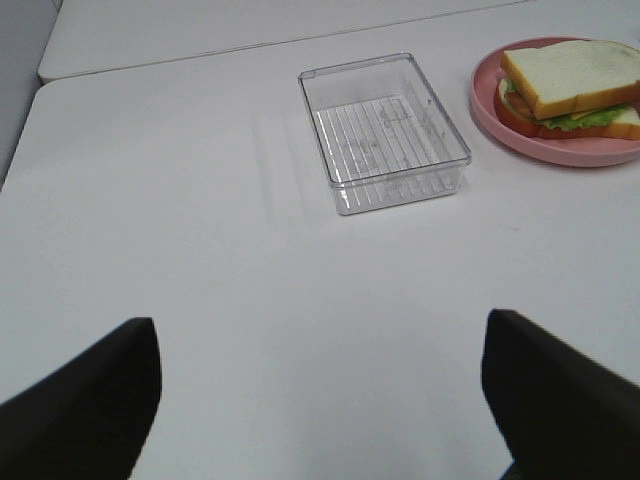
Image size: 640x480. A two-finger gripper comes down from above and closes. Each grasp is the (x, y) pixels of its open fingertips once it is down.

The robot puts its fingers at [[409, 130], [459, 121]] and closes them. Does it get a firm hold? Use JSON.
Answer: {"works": true}

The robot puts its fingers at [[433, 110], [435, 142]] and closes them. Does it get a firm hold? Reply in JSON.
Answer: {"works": false, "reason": "too_narrow"}

